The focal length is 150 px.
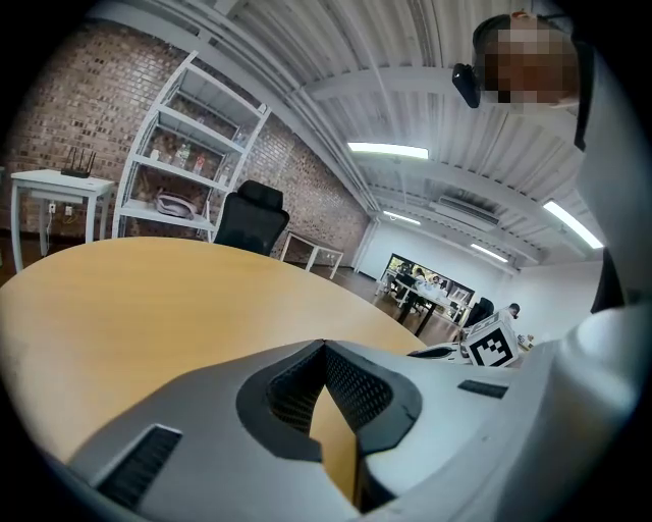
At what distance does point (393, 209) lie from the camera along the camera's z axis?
4.366 m

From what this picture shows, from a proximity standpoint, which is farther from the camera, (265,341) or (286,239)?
(286,239)

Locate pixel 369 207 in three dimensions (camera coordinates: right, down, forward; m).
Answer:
(1.467, -1.705, 4.671)

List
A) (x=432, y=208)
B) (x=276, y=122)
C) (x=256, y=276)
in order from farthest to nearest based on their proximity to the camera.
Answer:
(x=432, y=208) → (x=276, y=122) → (x=256, y=276)

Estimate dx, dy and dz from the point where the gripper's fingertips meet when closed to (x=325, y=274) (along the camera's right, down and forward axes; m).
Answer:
(0.040, 0.264, 3.349)

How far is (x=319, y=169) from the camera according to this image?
2.705 meters

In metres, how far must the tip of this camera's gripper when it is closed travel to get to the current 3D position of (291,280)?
0.451

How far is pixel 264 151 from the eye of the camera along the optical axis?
179.2 centimetres

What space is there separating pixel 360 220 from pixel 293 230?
8.957 feet

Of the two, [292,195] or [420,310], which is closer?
[292,195]

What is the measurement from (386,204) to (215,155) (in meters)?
4.397

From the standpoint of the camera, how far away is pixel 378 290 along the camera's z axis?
3672 mm

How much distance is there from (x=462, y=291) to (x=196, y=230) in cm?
632.8

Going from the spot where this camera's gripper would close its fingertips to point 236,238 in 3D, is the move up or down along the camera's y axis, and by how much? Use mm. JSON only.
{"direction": "up", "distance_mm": 212}

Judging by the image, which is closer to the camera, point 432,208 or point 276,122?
point 276,122

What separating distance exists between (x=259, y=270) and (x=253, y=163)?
196.8 centimetres

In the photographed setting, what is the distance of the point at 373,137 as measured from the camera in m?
2.081

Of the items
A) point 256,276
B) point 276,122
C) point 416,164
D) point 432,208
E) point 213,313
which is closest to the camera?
point 213,313

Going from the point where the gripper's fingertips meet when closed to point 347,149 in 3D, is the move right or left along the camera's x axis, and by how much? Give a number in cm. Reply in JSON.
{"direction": "right", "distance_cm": 46.1}

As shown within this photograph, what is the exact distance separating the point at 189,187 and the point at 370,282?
456.2 centimetres

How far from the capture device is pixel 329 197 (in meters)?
3.259

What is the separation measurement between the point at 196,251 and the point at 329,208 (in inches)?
129.00

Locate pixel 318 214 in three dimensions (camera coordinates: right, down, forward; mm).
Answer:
(-107, -993, 3233)

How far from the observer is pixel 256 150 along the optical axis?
170.1 cm

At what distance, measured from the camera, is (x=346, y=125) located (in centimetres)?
204.0

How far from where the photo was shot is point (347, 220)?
4.278m

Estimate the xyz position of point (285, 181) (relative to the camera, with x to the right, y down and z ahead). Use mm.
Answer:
(-605, -1273, 2295)
